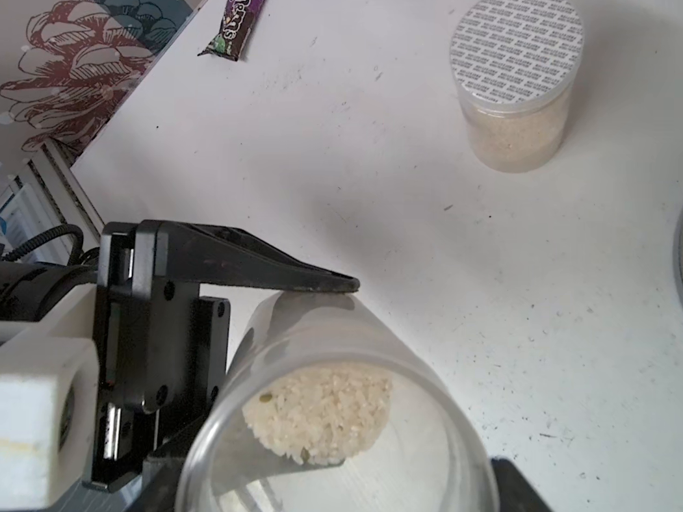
Q1. Reading the picture as a north-up map, is the rice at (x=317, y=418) further north than the wider jar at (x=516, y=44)?
A1. No.

Q2. Where would you grab the wider jar, its left or right side, to pull it out toward the nearest side edge of the image?
A2. Right.

Q3. If someone said the rice is to the right of the wider jar in this photo, would they be right?
A3. No.

